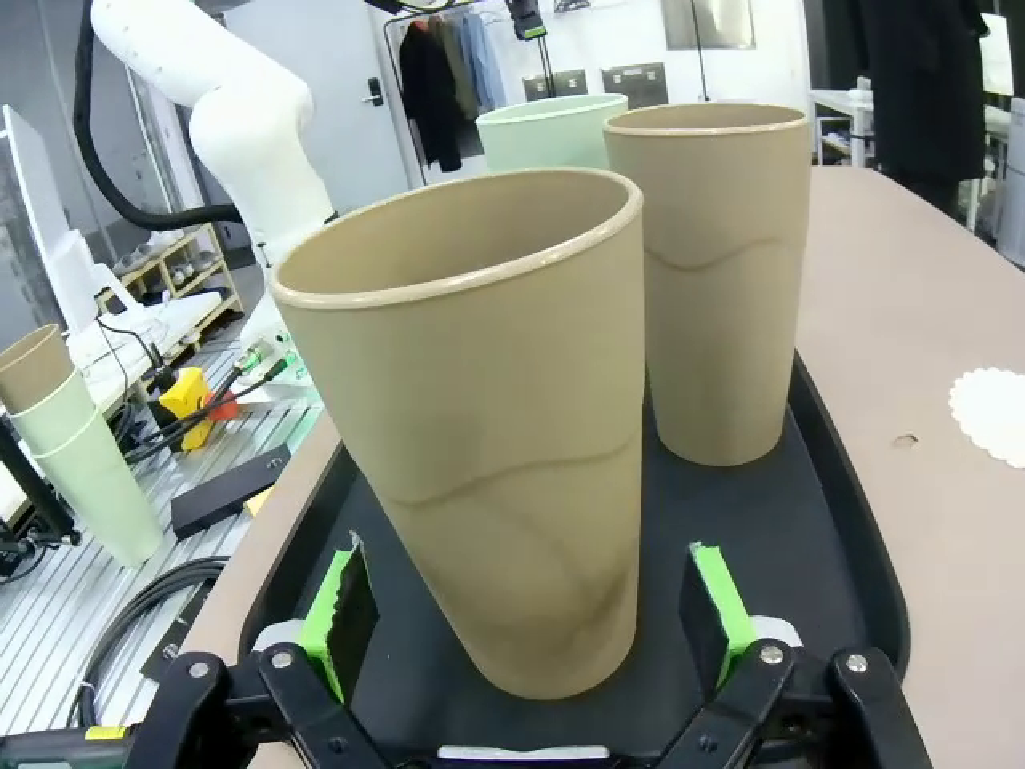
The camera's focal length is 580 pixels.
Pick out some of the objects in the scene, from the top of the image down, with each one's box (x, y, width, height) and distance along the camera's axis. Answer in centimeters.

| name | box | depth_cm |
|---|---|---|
| black coat | [850, 0, 138, 181] | 125.7 |
| black coat | [399, 24, 64, 147] | 338.1 |
| light green cup | [476, 93, 152, 80] | 26.8 |
| brown plastic cup | [605, 103, 205, 363] | 18.1 |
| brown plastic cup | [272, 170, 372, 529] | 9.8 |
| brown plastic cup | [0, 325, 74, 88] | 37.2 |
| black tray | [240, 360, 670, 398] | 21.6 |
| yellow device | [152, 367, 61, 83] | 64.2 |
| white paper doily | [948, 368, 77, 101] | 25.6 |
| light green cup | [10, 370, 86, 85] | 39.4 |
| light green cup | [34, 409, 129, 160] | 42.8 |

